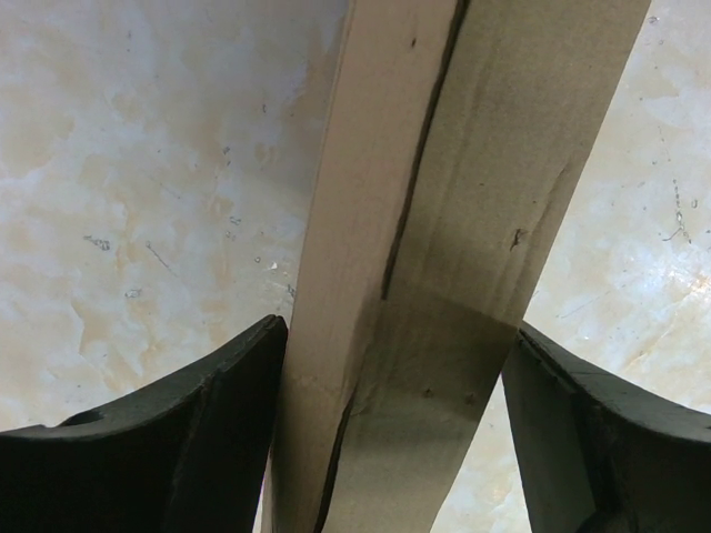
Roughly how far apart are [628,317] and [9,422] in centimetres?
30.2

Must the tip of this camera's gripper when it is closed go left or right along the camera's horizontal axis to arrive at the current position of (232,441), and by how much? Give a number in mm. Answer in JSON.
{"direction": "left", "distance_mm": 37}

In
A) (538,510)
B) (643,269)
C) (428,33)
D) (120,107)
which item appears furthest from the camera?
(643,269)

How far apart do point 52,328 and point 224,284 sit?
8.1cm

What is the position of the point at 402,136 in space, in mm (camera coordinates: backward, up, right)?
(-87, 24, 9)

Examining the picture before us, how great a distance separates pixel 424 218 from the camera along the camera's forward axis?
90mm

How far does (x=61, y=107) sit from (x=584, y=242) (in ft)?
0.699

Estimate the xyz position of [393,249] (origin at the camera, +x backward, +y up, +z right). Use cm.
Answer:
(-9.1, 0.3, 0.7)

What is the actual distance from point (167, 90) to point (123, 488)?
0.153 m

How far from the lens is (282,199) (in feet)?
0.642

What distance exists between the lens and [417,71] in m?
0.084

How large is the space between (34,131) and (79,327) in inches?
3.34

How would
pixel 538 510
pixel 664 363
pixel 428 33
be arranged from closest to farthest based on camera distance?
pixel 428 33
pixel 538 510
pixel 664 363

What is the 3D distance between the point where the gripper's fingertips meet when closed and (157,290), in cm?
11.6

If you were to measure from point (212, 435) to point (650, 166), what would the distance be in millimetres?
190

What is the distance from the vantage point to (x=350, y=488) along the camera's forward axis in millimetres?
112

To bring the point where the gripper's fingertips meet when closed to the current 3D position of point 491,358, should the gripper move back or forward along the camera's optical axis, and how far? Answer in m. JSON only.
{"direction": "back", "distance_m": 0.039}

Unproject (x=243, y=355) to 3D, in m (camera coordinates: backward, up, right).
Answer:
(-0.111, -0.020, -0.025)

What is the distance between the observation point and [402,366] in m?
0.102

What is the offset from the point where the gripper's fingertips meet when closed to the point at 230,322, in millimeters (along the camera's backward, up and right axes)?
(-71, -6, -67)

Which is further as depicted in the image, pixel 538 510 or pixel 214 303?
pixel 214 303

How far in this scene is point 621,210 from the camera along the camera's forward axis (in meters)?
0.195

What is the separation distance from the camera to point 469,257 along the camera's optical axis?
9.6cm

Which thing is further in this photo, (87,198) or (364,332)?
(87,198)

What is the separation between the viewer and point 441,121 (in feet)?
0.272

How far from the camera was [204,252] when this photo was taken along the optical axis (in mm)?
205
